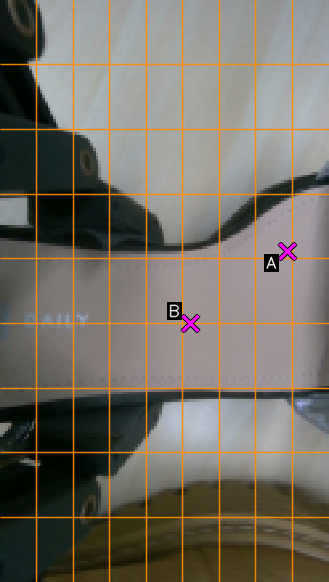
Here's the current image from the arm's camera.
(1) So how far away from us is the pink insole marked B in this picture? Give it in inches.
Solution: ~3 inches.
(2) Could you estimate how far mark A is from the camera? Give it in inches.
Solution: ~3 inches.
